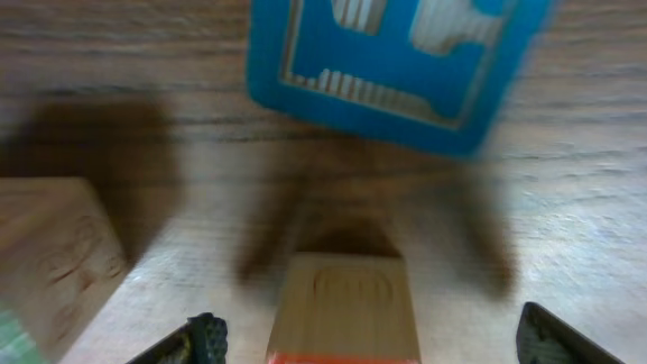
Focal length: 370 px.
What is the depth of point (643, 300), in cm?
10.0
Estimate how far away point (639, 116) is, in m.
0.073
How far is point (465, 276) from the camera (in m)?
0.097
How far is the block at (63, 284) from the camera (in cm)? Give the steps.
True span ≈ 3.8 cm
Endpoints: (63, 179), (63, 354)
Span in pixels = 354 - 179 = 175 px
Distance from the camera = focal length × true span / span in pixels = 370 × 3.8 / 175 = 8.0 cm
